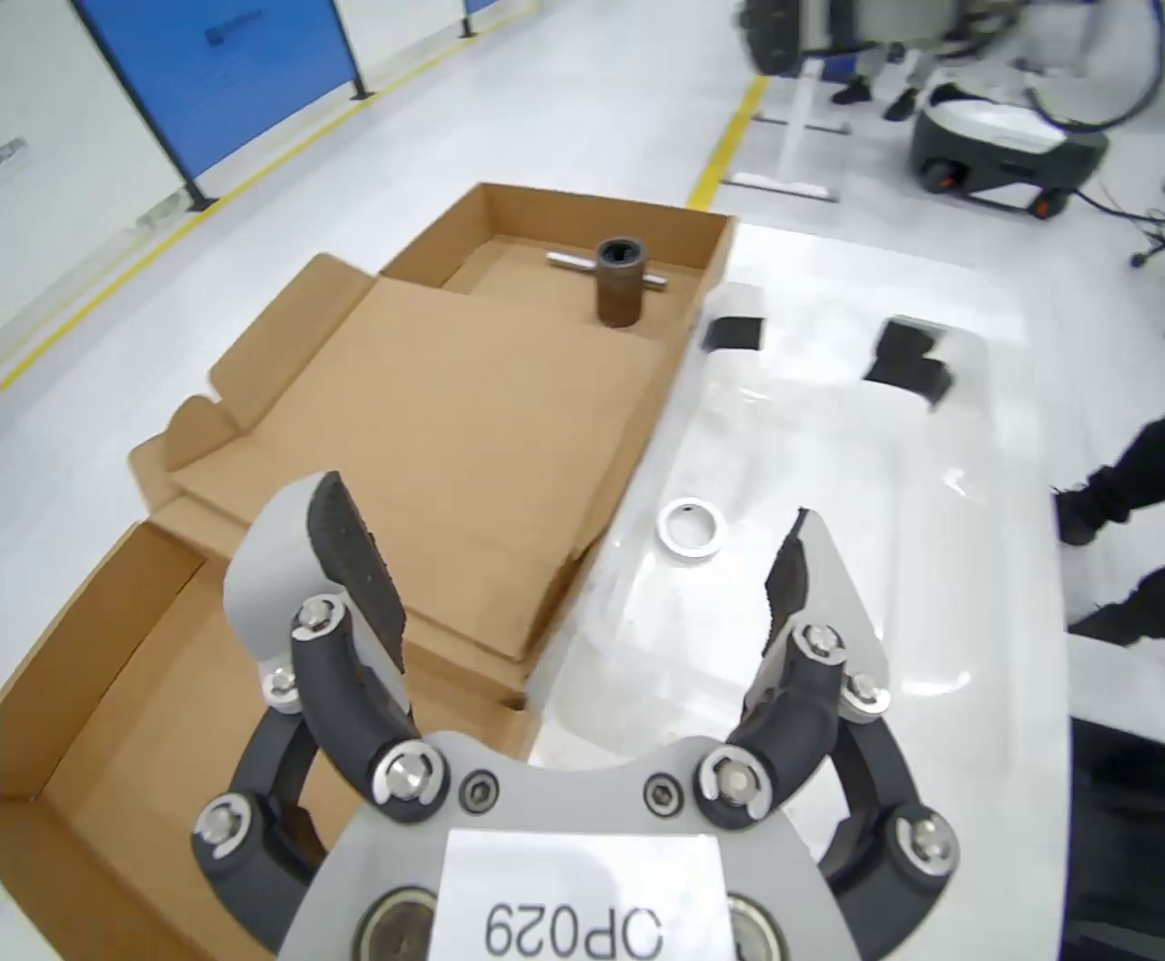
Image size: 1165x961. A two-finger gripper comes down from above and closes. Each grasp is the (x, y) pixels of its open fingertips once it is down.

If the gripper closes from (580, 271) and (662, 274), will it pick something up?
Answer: Yes

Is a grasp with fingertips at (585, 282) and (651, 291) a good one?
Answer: Yes

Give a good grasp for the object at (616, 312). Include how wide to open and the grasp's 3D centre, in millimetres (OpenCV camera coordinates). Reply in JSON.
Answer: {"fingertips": [[586, 278], [653, 278]], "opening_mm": 69, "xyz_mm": [57, -216, 444]}

